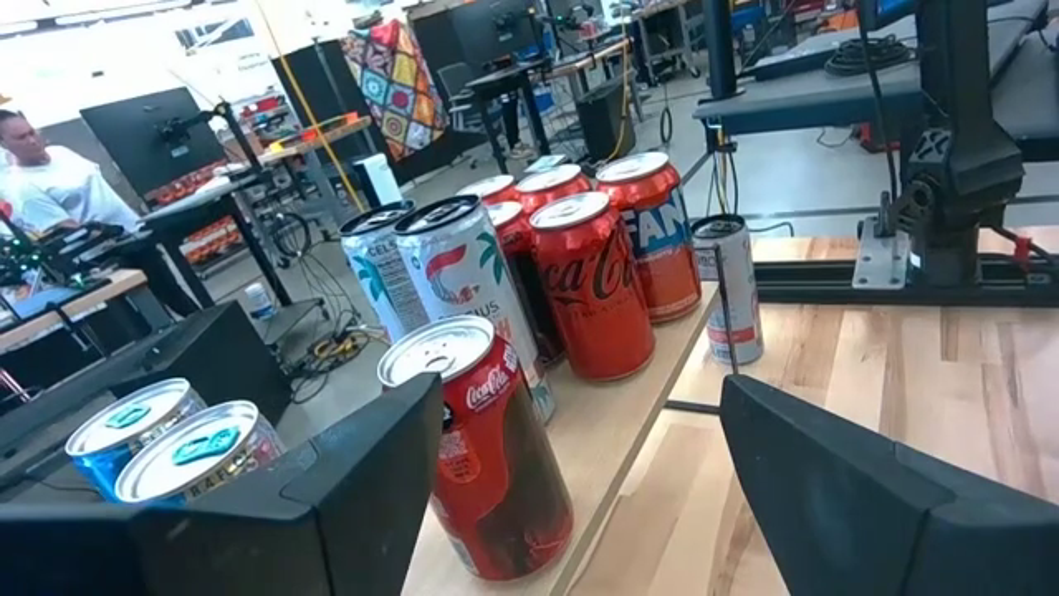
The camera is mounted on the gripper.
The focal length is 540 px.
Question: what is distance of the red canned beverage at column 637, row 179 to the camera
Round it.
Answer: ~38 cm

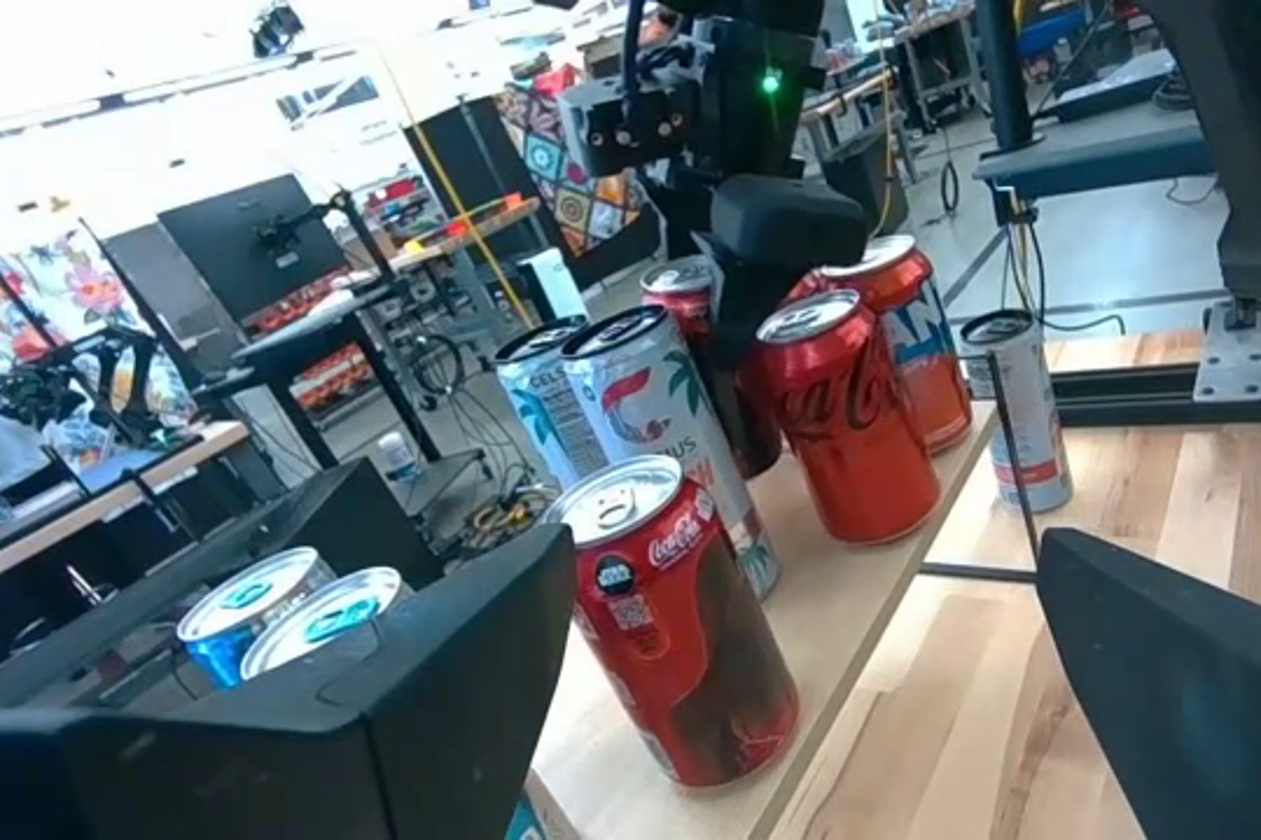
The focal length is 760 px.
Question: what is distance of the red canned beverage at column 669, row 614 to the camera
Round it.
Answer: ~26 cm

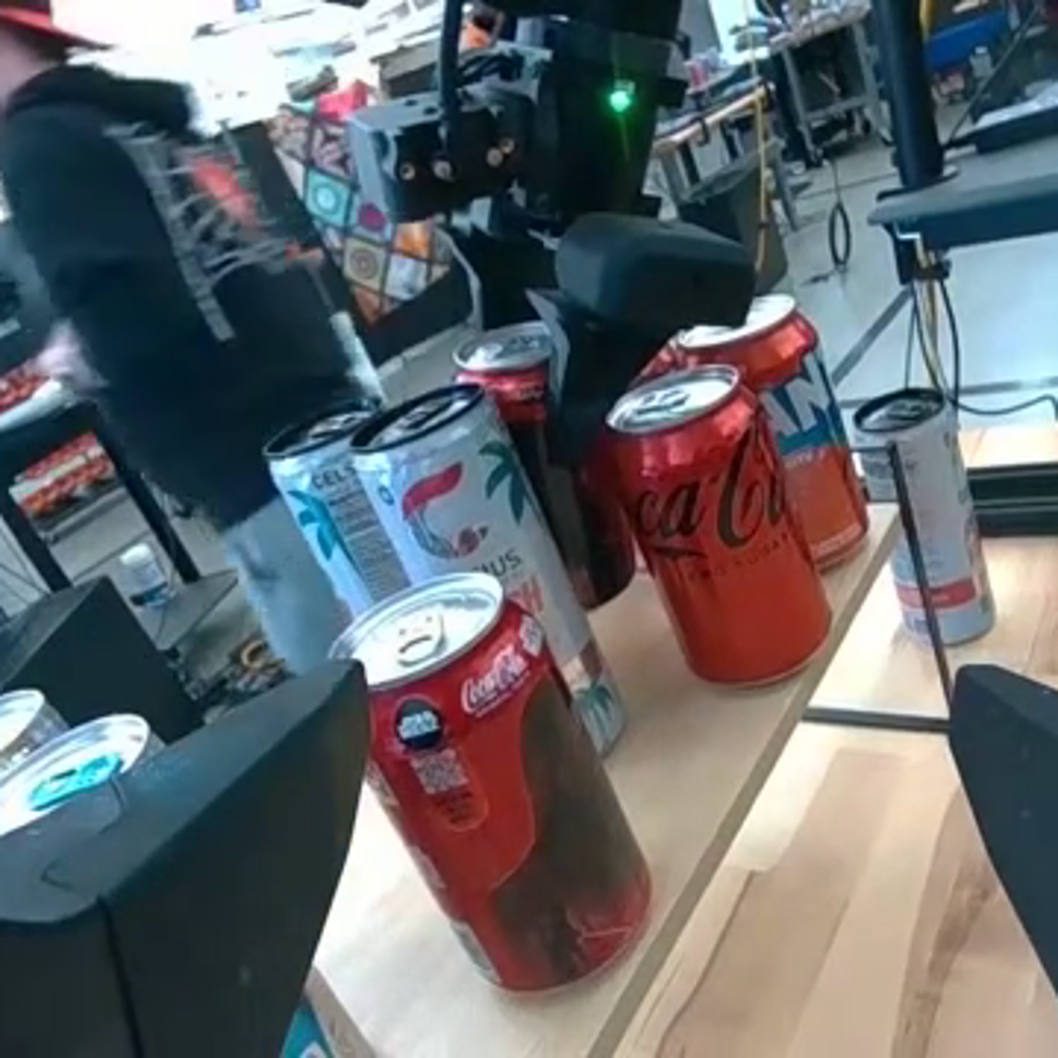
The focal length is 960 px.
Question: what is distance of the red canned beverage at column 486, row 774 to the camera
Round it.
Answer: ~26 cm

